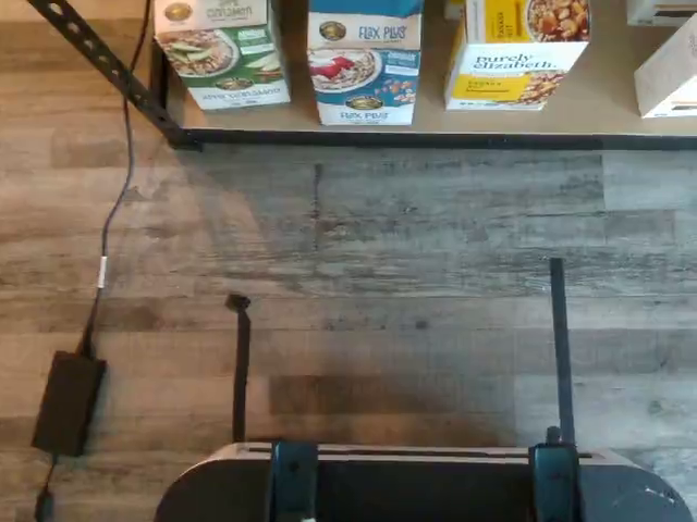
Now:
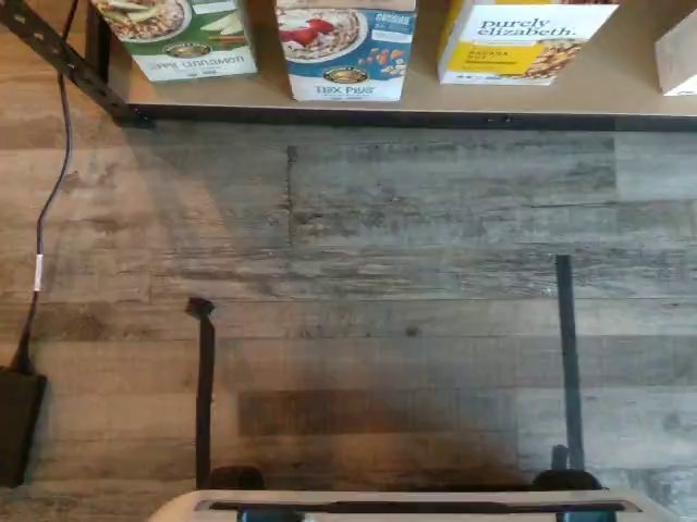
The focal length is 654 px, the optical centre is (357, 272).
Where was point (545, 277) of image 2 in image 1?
[540, 277]
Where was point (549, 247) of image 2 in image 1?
[544, 251]
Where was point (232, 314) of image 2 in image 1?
[265, 309]
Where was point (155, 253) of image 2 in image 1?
[200, 256]
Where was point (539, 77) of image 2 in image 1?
[531, 103]
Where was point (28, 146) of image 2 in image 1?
[95, 164]
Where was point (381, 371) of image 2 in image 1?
[395, 359]
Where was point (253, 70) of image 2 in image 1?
[287, 99]
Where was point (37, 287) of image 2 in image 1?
[101, 284]
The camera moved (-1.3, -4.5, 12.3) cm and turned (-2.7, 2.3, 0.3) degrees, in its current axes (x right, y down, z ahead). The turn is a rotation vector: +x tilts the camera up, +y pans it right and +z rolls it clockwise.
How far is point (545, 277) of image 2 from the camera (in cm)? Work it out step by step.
In image 1: (540, 277)
Lens distortion: small
Corrected for the turn = (540, 277) rotated by (2.7, -2.3, -0.3) degrees = (512, 245)
Disparity in x = 512 - 545 = -33 px
Pixels from centre = 512 - 357 = 155 px
Depth = (focal length · move right - pixels from centre · move ahead) / disparity = (654 · (-1.3) - 155 · 12.3) / (-33) = (-850.2 - 1906.5) / (-33) = -2756.7 / (-33) = 83.5 cm
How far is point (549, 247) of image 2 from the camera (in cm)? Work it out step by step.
In image 1: (544, 251)
Lens distortion: small
Corrected for the turn = (544, 251) rotated by (2.7, -2.3, -0.3) degrees = (516, 220)
Disparity in x = 516 - 549 = -33 px
Pixels from centre = 516 - 357 = 159 px
Depth = (focal length · move right - pixels from centre · move ahead) / disparity = (654 · (-1.3) - 159 · 12.3) / (-33) = (-850.2 - 1955.7) / (-33) = -2805.9 / (-33) = 85.0 cm
